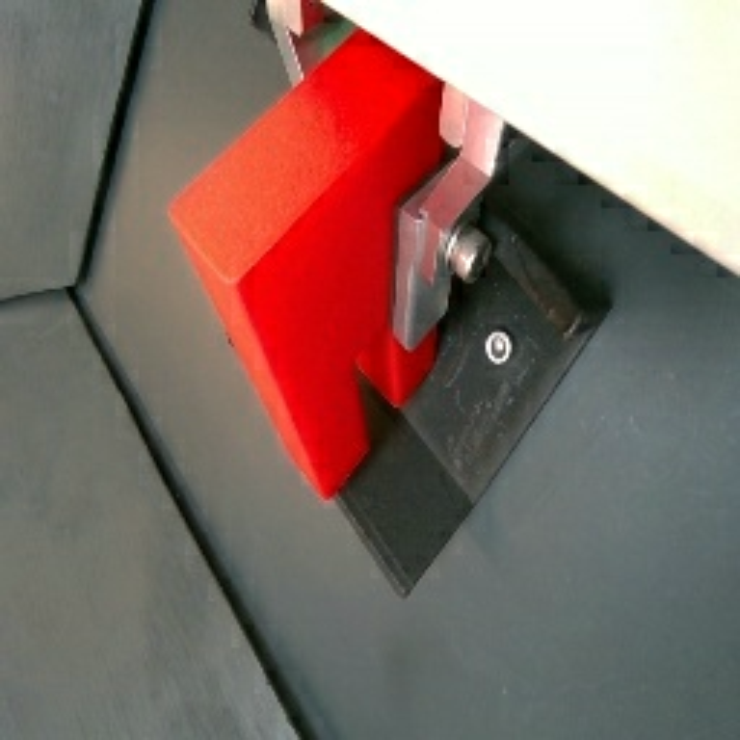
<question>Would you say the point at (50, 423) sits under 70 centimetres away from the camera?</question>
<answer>yes</answer>
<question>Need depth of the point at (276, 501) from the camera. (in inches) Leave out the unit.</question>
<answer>10.0</answer>
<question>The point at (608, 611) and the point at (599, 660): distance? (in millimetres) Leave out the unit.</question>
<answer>16</answer>
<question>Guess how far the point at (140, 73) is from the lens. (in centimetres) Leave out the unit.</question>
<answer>28.8</answer>
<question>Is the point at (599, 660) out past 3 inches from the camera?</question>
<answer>yes</answer>
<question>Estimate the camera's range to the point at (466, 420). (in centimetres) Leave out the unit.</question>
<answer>18.3</answer>
